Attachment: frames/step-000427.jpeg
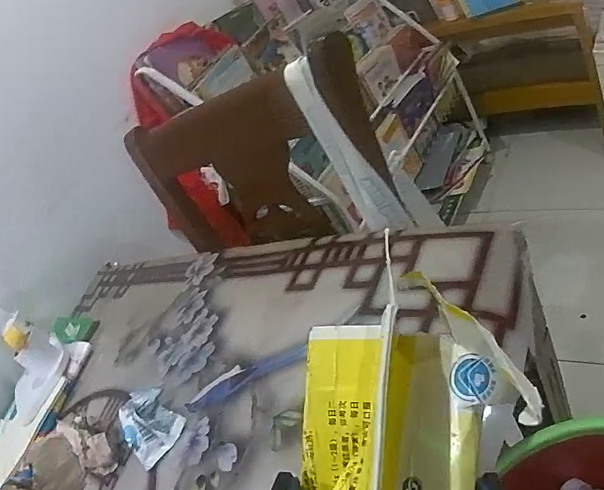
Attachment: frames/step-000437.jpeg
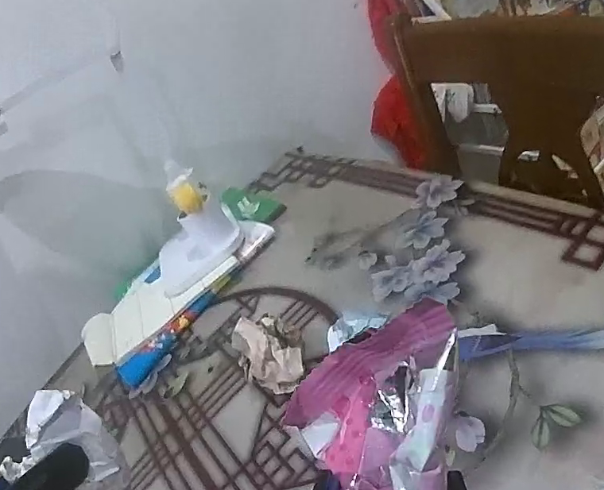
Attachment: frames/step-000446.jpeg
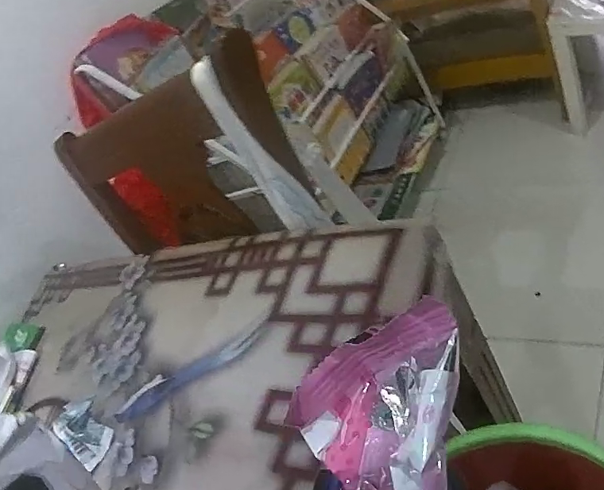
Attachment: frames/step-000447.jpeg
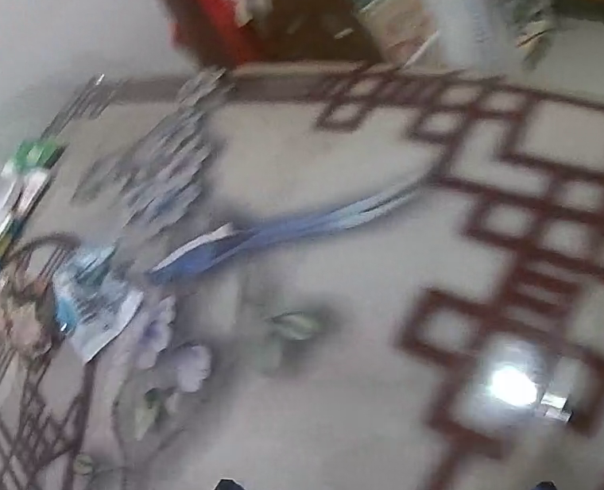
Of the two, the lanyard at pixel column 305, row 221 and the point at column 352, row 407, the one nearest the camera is the point at column 352, row 407.
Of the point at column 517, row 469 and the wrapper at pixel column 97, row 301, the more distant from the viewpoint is the wrapper at pixel column 97, row 301.
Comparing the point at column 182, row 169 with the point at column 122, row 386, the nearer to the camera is the point at column 122, row 386.
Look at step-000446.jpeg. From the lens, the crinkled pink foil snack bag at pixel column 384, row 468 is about 0.11 m away.
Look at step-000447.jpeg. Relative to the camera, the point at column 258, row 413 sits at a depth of 0.25 m.
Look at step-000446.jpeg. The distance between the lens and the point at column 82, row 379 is 0.58 m.
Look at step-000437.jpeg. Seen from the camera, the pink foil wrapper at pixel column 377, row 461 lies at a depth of 0.11 m.
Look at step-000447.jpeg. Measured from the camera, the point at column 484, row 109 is 0.30 m away.
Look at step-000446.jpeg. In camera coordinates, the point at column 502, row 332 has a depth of 1.12 m.
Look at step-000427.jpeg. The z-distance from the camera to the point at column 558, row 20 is 1.35 m.
